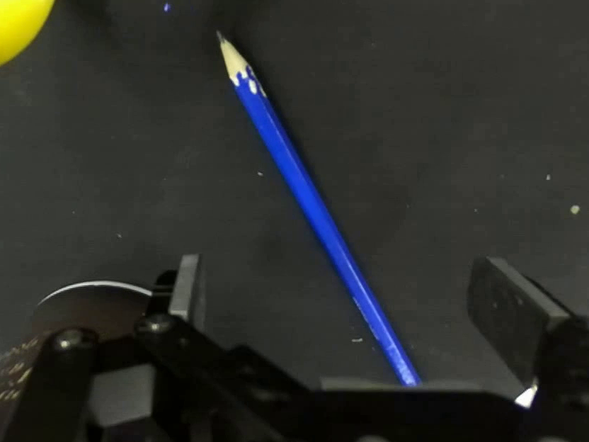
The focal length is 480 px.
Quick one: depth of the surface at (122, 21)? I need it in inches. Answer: approx. 5.8 inches
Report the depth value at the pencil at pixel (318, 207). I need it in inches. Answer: approx. 6.9 inches
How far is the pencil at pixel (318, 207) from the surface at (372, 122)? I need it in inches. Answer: approx. 1.4 inches
